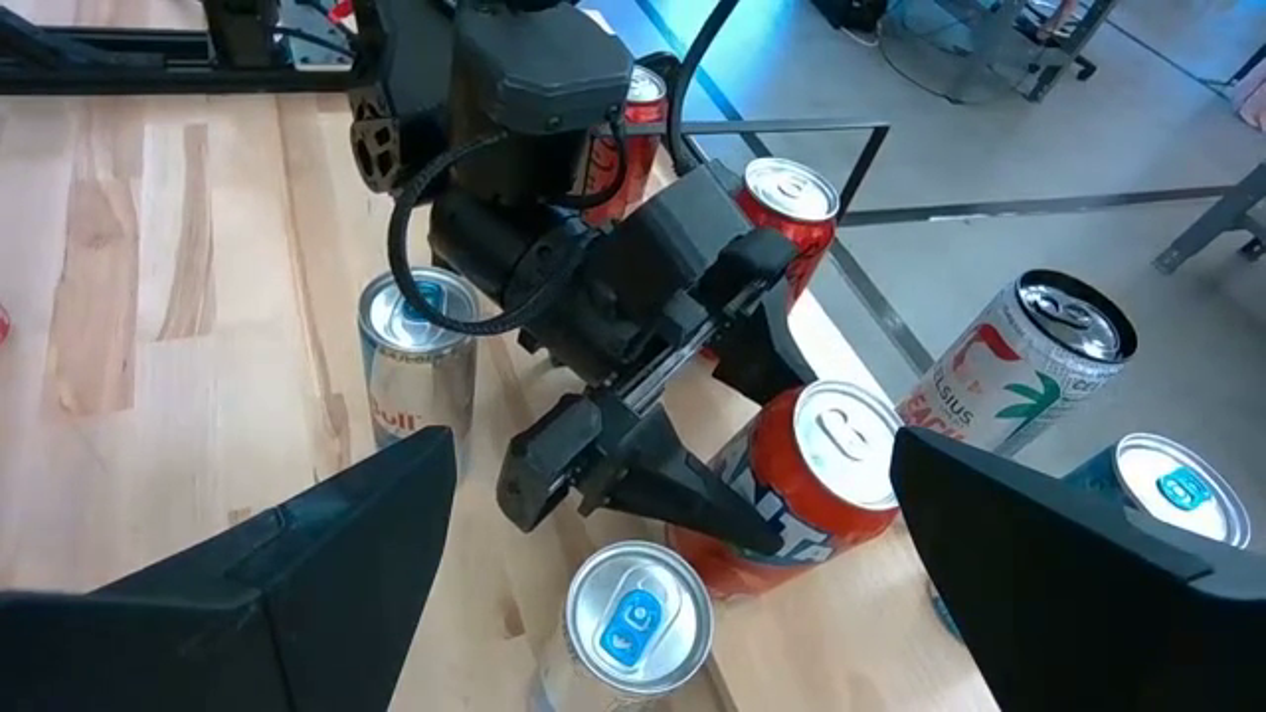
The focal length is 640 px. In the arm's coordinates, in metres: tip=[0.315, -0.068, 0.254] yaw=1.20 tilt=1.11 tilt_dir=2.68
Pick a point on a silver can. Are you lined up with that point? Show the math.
Silver can: at (637, 618)
Where the gripper would land if lowered straight down: (586, 683)
Error right in the picture ≈ 0.016 m
Error up in the picture ≈ 0.020 m
Picture right, in the arm's axes = (cos(yaw), sin(yaw)) = (cos(1.20), sin(1.20)) = (0.362, 0.932)
Picture up, in the arm's axes = (-sin(yaw), cos(yaw)) = (-0.932, 0.362)
Move = error right × picture right + error up × picture up = 0.016 × (0.362, 0.932) + 0.020 × (-0.932, 0.362) = (-0.013, 0.022) m
Target = tip + move = (0.315, -0.068) + (-0.013, 0.022) = (0.302, -0.046) m
Length of the move = √((-0.013)² + 0.022²) = 0.026 m
Lined up (within 0.02 m)? 0.026 ≥ 0.02, so no
